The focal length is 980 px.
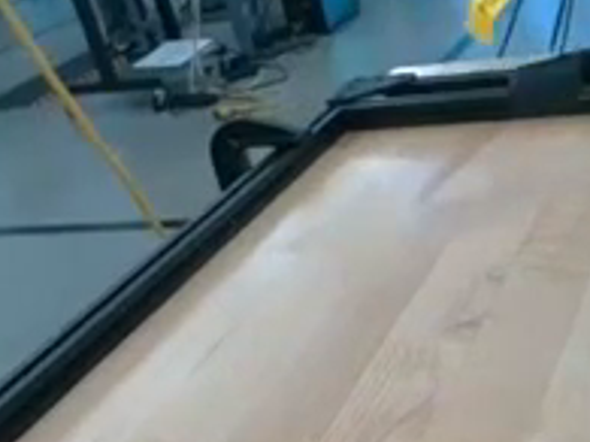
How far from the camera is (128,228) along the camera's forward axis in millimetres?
3296

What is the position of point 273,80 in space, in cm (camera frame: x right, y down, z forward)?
(-6.1, -55.9, 420.3)

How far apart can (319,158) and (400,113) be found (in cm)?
8.4

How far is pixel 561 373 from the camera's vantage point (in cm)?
42.7

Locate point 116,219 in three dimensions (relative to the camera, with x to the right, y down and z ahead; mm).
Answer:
(-554, 8, 3381)

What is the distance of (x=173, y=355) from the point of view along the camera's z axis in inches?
21.29

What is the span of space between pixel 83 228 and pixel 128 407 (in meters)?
2.944

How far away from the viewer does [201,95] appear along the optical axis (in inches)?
168.62

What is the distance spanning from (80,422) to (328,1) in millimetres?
4355

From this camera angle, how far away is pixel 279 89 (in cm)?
402.8

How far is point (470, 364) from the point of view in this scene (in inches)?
17.96

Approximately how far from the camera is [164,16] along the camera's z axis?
15.695 feet

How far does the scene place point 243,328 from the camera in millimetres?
552

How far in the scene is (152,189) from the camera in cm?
353.4

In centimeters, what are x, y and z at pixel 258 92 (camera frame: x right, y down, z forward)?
(-11.7, -48.9, 404.2)
